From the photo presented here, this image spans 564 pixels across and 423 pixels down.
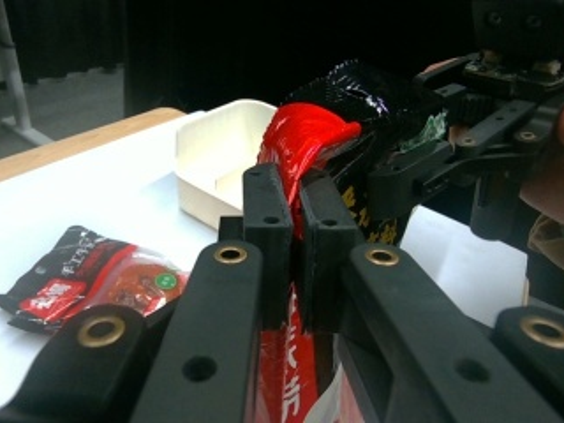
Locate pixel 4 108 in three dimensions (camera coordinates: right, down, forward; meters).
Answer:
(-1.387, -0.516, 1.819)

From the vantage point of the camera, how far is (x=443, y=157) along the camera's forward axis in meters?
0.17

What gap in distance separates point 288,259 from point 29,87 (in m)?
2.52

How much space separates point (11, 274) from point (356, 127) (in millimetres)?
314

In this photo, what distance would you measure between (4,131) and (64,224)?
1715 millimetres

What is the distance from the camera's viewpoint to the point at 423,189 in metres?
0.17

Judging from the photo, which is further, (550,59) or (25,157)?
(25,157)

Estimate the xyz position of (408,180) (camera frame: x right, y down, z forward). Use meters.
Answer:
(0.051, -0.013, 0.160)

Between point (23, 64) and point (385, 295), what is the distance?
2513 millimetres

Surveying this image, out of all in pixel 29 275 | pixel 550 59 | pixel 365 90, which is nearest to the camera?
pixel 365 90

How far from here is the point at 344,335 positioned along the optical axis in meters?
0.08

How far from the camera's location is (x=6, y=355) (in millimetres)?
250

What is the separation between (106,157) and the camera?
18.44 inches

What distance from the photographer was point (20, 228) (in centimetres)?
34.4

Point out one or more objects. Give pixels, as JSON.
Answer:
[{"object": "red film", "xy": [305, 133]}]

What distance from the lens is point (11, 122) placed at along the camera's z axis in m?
1.67

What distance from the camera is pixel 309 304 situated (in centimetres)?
8.4

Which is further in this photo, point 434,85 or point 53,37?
point 53,37
